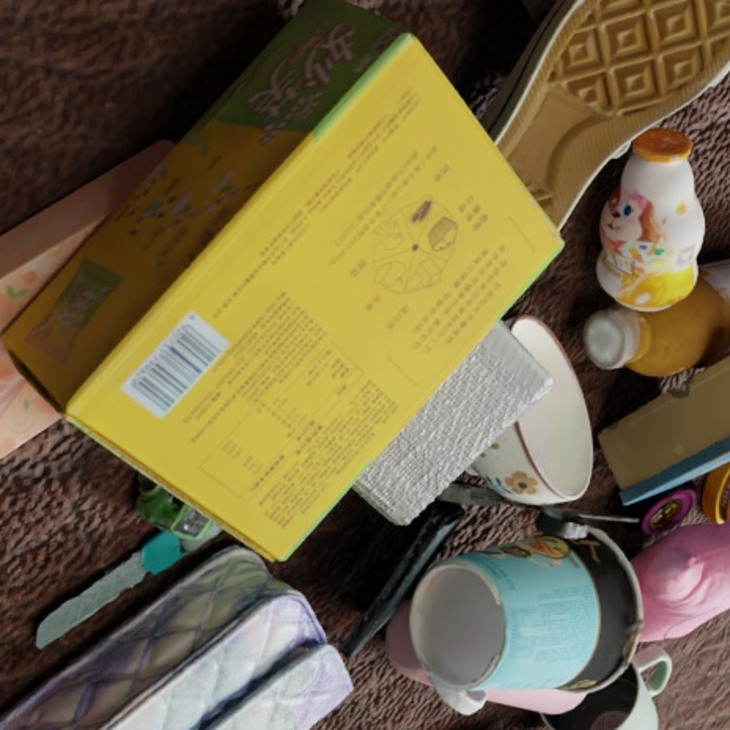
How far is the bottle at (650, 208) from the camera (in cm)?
87.1
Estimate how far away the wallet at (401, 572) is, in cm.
88.2
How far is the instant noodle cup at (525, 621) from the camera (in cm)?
89.6
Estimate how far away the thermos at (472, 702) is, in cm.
100.8
